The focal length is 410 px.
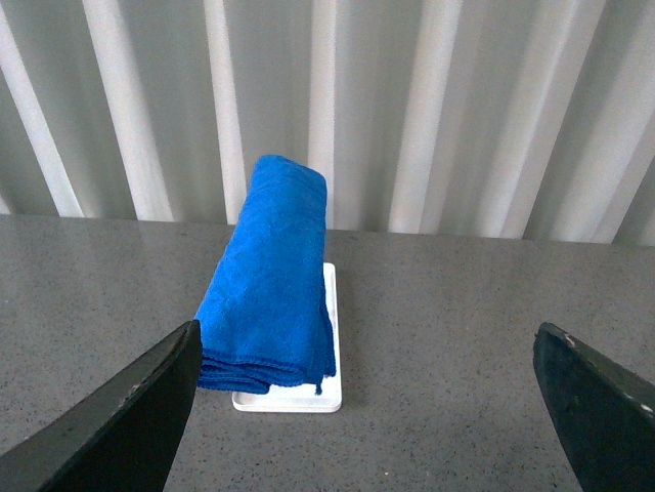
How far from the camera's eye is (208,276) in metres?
0.58

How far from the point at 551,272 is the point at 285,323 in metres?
0.51

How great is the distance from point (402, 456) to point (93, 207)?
0.65 meters

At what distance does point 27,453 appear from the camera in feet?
0.20

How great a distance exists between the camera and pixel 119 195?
731 mm

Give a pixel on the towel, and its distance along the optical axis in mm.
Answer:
[270, 282], 338 mm

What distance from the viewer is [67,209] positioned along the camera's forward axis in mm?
712

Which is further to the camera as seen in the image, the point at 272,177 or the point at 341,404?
the point at 272,177

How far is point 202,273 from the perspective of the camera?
590 mm

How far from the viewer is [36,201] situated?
0.73 metres

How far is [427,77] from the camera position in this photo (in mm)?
579

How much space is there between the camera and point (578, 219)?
0.71m

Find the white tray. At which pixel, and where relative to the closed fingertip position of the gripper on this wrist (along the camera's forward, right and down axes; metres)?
(292,395), offset (0.308, -0.044, 0.122)

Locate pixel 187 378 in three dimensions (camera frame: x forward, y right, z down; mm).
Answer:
(92, -31, 29)

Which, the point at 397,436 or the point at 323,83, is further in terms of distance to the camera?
the point at 323,83

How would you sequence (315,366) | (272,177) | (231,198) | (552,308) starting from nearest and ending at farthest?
(315,366), (272,177), (552,308), (231,198)

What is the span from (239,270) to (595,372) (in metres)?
0.29

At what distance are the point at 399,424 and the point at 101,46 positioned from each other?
2.000ft

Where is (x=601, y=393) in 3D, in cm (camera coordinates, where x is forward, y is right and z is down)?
(7.8, 5.3, 2.7)
